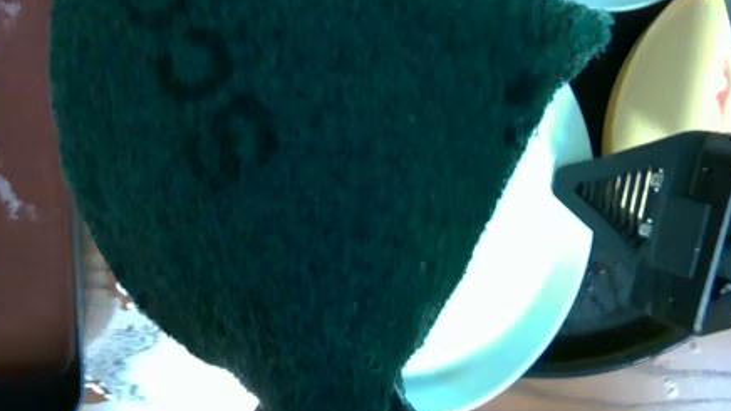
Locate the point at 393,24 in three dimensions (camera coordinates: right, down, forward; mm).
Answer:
(3, -21, 63)

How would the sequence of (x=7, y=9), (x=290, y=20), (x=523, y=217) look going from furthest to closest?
(x=523, y=217) > (x=7, y=9) > (x=290, y=20)

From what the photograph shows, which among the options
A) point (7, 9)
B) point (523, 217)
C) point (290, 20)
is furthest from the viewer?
point (523, 217)

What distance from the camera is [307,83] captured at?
63 mm

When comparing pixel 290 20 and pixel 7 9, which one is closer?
pixel 290 20

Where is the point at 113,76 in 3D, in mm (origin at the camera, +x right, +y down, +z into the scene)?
(-31, -16, 66)

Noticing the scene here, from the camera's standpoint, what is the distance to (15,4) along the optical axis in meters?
0.200

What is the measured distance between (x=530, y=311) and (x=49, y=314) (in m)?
0.231

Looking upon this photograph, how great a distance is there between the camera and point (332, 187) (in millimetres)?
65

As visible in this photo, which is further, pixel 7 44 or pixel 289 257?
pixel 7 44

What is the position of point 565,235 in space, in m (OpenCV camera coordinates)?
(0.102, 0.016, 0.284)

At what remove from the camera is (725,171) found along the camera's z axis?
18.4 centimetres

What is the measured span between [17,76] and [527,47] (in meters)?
0.212

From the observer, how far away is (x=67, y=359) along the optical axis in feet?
0.761

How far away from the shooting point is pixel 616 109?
0.283 metres

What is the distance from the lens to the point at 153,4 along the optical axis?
6.3cm

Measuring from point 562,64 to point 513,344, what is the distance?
244mm

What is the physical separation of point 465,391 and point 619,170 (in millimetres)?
129

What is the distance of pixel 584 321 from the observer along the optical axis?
0.319m

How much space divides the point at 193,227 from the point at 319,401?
2.7 centimetres

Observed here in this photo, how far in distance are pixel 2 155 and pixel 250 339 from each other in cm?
19.5

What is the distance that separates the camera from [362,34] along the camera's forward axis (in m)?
0.063

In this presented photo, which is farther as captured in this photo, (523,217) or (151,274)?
(523,217)
